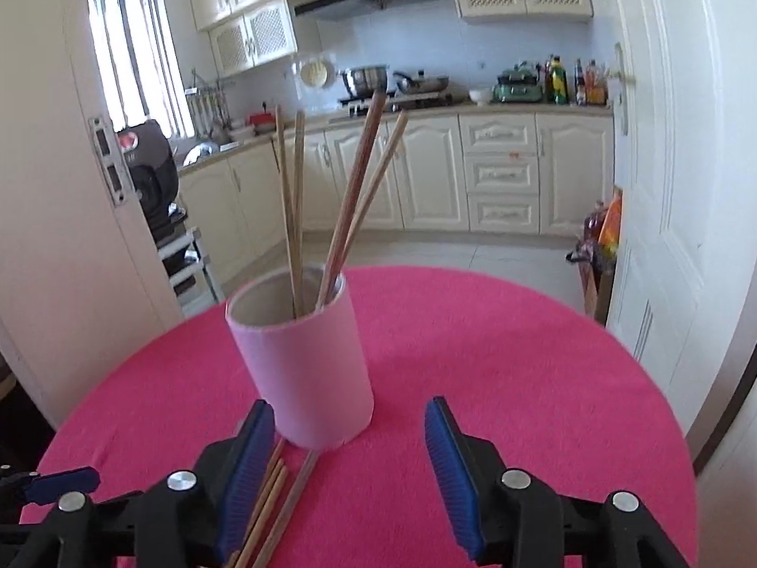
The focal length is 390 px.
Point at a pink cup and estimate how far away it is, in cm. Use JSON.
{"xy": [307, 365], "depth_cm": 22.5}
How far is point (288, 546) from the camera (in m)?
0.198
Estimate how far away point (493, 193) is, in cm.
190.3
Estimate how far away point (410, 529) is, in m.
0.195
